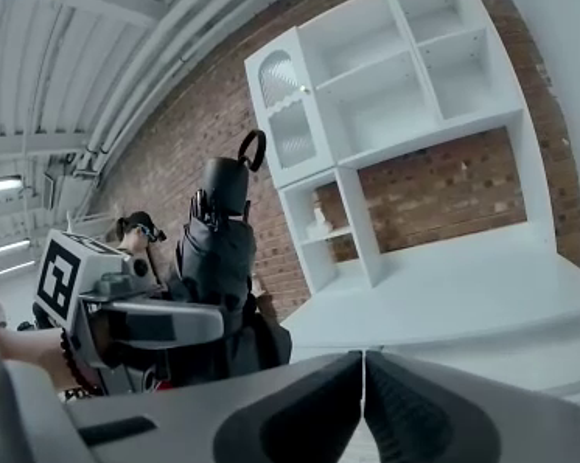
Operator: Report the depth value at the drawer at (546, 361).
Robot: The camera is 28.0 cm from the drawer at (546, 361).
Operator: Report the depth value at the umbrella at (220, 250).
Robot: The camera is 20.8 cm from the umbrella at (220, 250).
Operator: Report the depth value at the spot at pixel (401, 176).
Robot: The camera is 105.6 cm from the spot at pixel (401, 176).
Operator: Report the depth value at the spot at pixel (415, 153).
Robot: The camera is 99.5 cm from the spot at pixel (415, 153).
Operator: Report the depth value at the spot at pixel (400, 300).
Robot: The camera is 71.1 cm from the spot at pixel (400, 300).
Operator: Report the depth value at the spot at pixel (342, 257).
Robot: The camera is 132.2 cm from the spot at pixel (342, 257).
